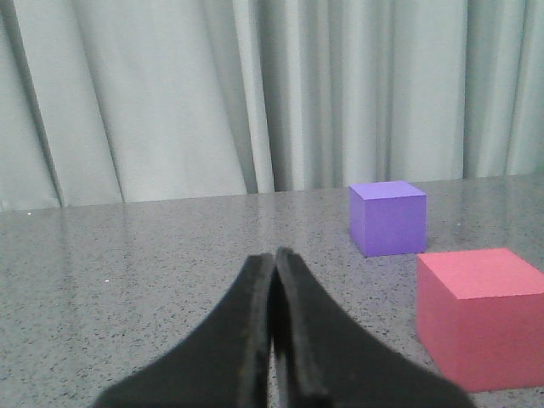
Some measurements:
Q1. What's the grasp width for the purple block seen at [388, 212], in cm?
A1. It's about 7.7 centimetres across.

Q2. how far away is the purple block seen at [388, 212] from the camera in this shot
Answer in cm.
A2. Approximately 40.2 centimetres.

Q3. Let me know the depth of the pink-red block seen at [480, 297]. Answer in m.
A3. Maybe 0.220 metres.

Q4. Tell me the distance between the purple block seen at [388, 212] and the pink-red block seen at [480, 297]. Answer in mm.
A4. Roughly 185 millimetres in a straight line.

